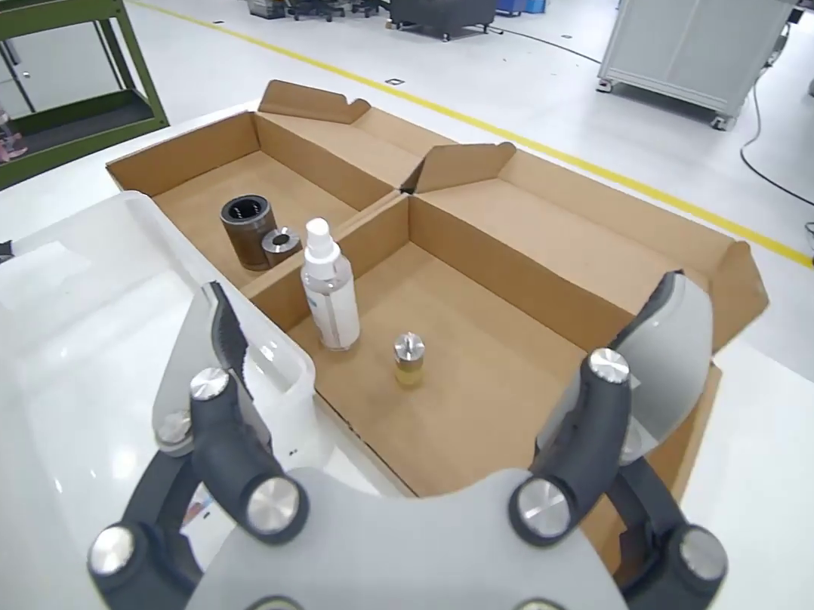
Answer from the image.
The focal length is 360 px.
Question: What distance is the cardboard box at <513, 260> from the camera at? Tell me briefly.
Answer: 35.7 cm or so.

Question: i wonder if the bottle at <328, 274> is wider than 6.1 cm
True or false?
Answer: false

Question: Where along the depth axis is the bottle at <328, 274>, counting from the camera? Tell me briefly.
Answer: Estimated at 27.3 cm.

